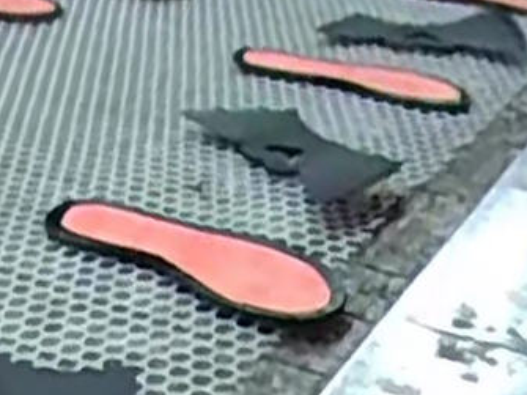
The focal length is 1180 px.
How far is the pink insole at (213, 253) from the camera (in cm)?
80.2
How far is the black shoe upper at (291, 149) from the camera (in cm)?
96.8
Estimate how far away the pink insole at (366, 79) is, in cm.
112.4
